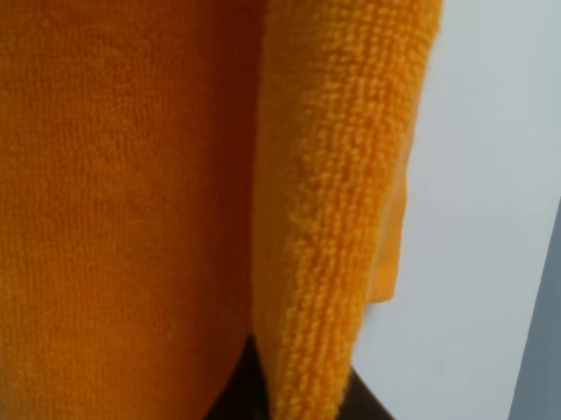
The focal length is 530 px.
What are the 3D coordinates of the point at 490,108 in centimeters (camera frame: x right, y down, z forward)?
(10.1, -5.0, 26.2)

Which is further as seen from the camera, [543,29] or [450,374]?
[450,374]

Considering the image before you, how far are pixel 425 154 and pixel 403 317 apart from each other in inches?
3.55

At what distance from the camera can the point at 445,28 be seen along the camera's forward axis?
0.741ft

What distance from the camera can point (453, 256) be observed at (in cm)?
28.9

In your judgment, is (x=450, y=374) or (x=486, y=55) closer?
(x=486, y=55)

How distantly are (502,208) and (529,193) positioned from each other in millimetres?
22

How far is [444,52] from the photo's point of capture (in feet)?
0.760

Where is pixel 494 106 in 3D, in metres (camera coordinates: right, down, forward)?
(0.104, -0.052, 0.263)

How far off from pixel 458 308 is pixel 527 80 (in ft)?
0.423

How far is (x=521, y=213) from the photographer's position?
12.12 inches

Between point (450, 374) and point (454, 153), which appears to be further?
point (450, 374)

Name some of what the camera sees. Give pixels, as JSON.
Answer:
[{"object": "fuzzy towel", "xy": [132, 175]}]

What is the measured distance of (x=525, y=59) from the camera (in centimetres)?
26.2

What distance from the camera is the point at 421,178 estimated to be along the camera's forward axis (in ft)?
0.832

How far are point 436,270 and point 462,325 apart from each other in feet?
0.176

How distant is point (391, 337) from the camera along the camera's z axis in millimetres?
285

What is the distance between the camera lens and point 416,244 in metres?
0.269
